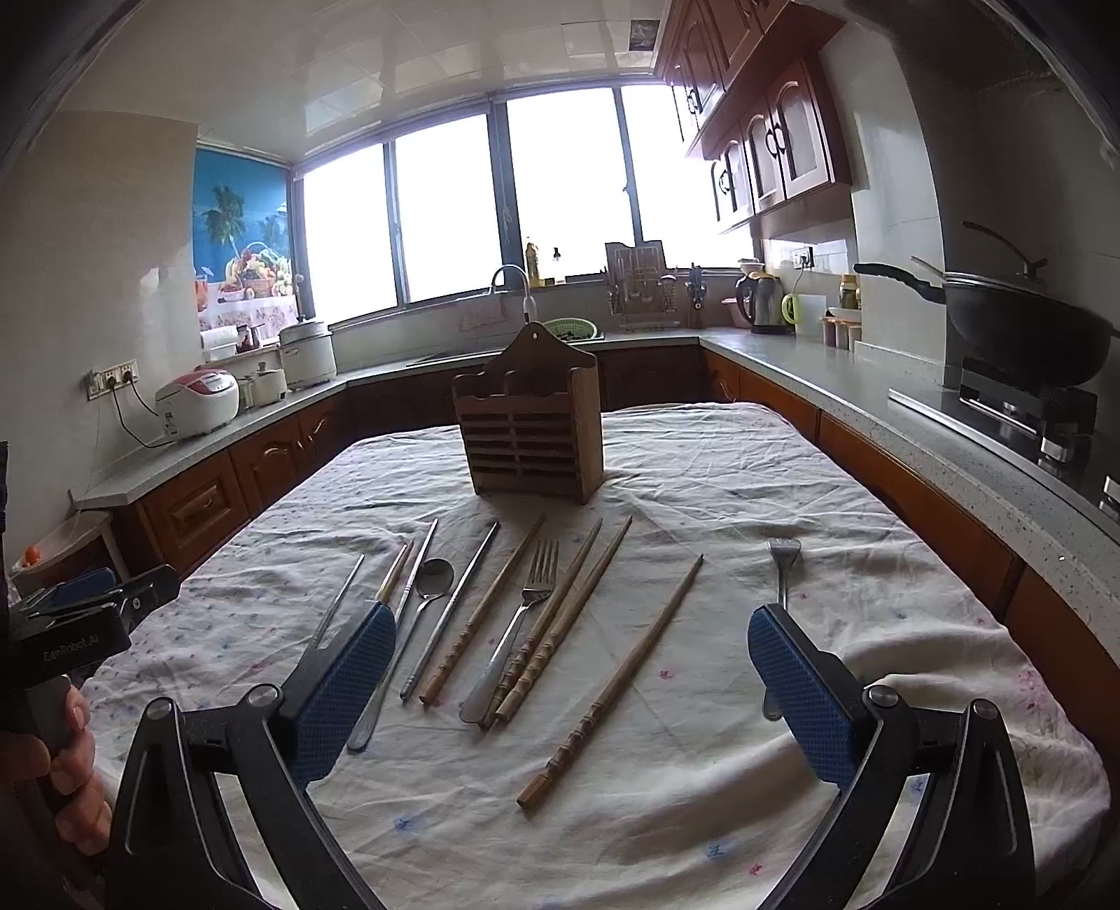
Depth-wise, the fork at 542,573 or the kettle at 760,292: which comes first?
the fork
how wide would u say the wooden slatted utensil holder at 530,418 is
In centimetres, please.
16.0 centimetres
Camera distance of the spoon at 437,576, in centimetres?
32.8 centimetres
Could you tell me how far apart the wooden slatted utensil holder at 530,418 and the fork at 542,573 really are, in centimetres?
16.9 centimetres
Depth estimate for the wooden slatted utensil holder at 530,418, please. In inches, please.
17.2 inches
